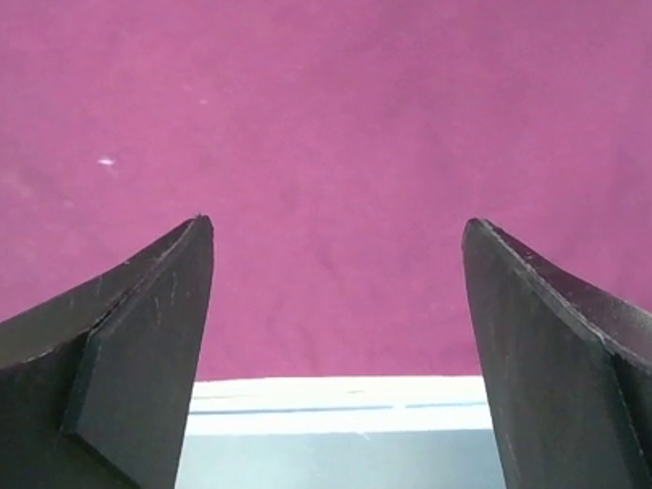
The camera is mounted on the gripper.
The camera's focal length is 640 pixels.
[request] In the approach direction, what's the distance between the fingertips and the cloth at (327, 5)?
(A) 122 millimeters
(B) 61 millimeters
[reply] (A)
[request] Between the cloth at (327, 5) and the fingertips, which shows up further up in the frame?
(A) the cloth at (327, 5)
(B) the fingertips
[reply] (A)
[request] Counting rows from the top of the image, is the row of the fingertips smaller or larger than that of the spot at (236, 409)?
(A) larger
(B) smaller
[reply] (B)
